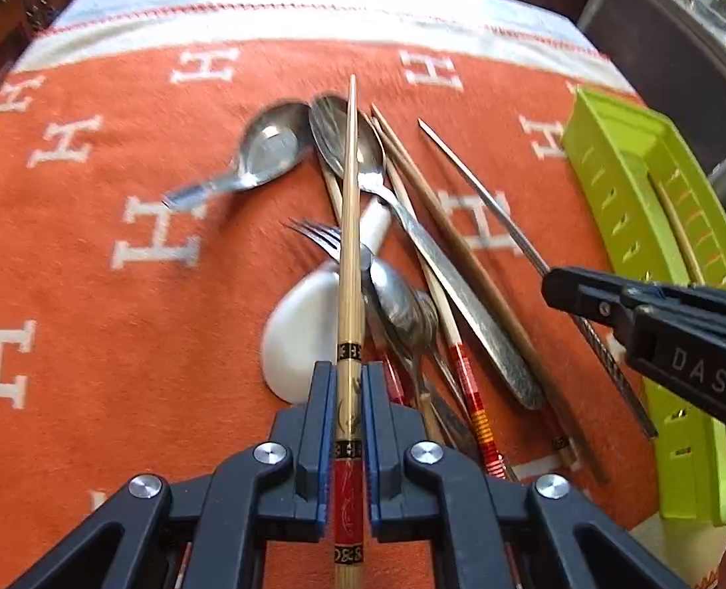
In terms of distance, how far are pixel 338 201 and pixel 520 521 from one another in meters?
0.174

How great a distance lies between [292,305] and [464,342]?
82 millimetres

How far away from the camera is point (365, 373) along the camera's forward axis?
115 mm

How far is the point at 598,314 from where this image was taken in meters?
0.141

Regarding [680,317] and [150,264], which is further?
[150,264]

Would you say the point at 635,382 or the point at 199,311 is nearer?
the point at 199,311

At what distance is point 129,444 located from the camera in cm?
14.3

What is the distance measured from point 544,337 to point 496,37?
320 mm

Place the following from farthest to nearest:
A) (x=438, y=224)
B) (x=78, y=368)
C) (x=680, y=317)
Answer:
(x=438, y=224)
(x=78, y=368)
(x=680, y=317)

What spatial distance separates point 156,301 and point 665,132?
39.9cm

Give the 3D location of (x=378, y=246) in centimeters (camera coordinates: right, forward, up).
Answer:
(0.8, 19.7, 2.3)

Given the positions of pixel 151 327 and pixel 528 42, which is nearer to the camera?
pixel 151 327

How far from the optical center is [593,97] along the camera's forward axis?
0.245m

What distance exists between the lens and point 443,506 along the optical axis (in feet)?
0.219

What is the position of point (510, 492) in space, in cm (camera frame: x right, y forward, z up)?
(3.1, 7.4, -4.1)

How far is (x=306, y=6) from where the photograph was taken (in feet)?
1.013

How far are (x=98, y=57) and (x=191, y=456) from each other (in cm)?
31.3

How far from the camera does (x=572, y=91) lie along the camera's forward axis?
12.61 inches

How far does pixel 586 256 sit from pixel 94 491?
0.290 metres

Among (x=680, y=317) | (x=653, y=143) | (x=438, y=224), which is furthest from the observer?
(x=653, y=143)

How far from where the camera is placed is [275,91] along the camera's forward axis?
24.6 cm

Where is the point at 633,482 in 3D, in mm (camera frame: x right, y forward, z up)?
(145, 168, -104)

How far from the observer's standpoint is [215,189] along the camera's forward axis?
17.6 cm
